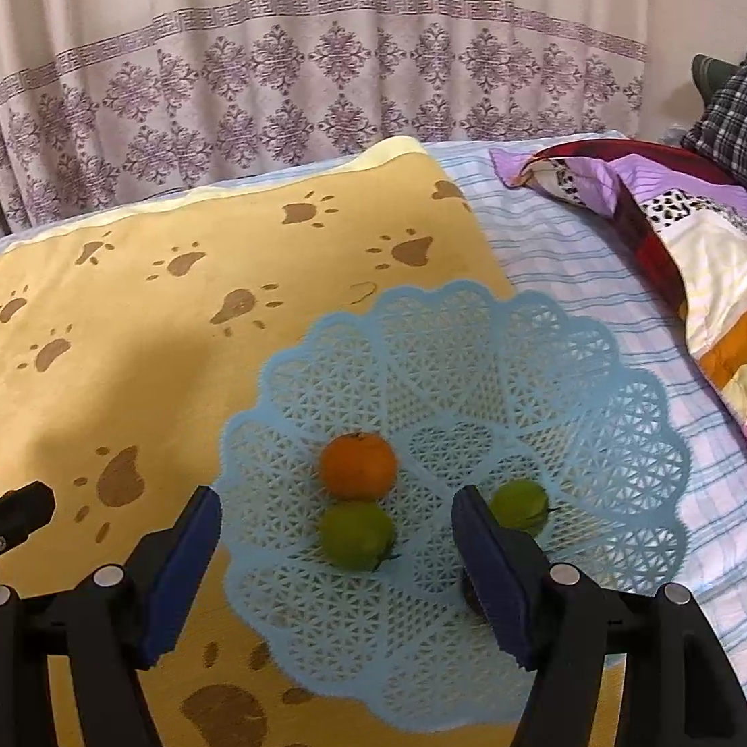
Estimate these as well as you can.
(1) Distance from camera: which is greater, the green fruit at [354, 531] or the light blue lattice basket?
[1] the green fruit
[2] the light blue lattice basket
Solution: [2]
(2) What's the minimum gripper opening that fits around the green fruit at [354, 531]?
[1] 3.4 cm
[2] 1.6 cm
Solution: [1]
